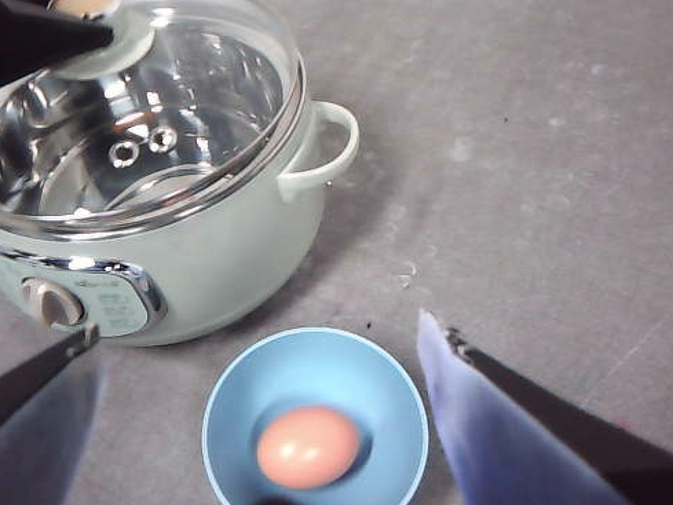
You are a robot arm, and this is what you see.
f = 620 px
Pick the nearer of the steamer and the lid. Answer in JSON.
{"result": "steamer"}
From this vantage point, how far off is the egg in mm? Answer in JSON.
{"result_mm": 341}
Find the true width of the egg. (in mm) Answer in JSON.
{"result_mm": 58}
